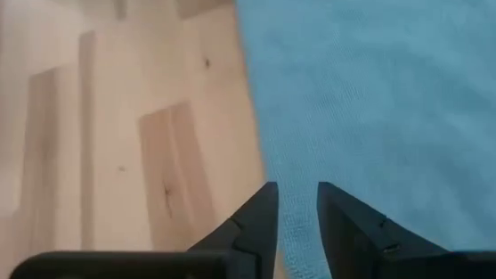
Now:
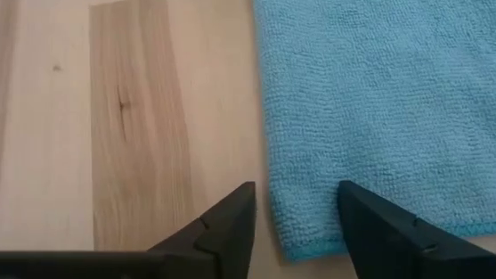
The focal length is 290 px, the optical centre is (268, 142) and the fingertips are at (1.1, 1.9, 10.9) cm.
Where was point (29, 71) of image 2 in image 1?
[106, 173]
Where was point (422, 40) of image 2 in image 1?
[388, 109]
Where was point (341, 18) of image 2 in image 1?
[320, 100]
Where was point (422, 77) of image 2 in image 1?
[390, 141]
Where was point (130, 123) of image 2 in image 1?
[173, 204]
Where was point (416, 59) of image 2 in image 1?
[384, 126]
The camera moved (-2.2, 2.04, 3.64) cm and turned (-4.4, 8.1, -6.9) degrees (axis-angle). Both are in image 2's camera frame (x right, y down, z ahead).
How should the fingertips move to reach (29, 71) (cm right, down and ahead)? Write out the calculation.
Same point in image 1: (106, 173)
Lens distortion: small
With the camera's turn undone = (106, 173) rotated by (4.4, -8.1, 6.9) degrees = (46, 128)
Shift in y = 128 - 71 = 57 px
Pixels from centre = 128 - 142 = -14 px
Depth = (focal length · move down - pixels from centre · move ahead) / shift = (290 · 2.04 - (-14) · 3.64) / 57 = (591.6 - (-50.96)) / 57 = 642.56 / 57 = 11.3 cm
Right of the camera ≈ -9.5 cm
Down from the camera ≈ -2.8 cm
From the fingertips = (right, down, depth) - fingertips = (-9.5, -2.8, 11.3) - (1.1, 1.9, 10.9) = (-10.6, -4.7, 0.4) cm
Is that point where the fingertips would close? no
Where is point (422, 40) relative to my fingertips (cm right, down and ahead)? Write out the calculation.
Same point in image 1: (388, 109)
Lens distortion: small
With the camera's turn undone = (388, 109) rotated by (4.4, -8.1, 6.9) degrees = (348, 100)
Shift in x = 348 - 422 = -74 px
Pixels from centre = 348 - 268 = 80 px
Depth = (focal length · move right - pixels from centre · move ahead) / shift = (290 · (-2.2) - 80 · 3.64) / (-74) = (-638 - 291.2) / (-74) = -929.2 / (-74) = 12.6 cm
Right of the camera = (x - centre x) · depth / focal length = (422 - 268) · 12.6 / 290 = 6.7 cm
Down from the camera = (y - centre y) · depth / focal length = (40 - 142) · 12.6 / 290 = -4.4 cm
From the fingertips = (right, down, depth) - fingertips = (6.7, -4.4, 12.6) - (1.1, 1.9, 10.9) = (5.6, -6.3, 1.7) cm
Is that point where the fingertips would close? no
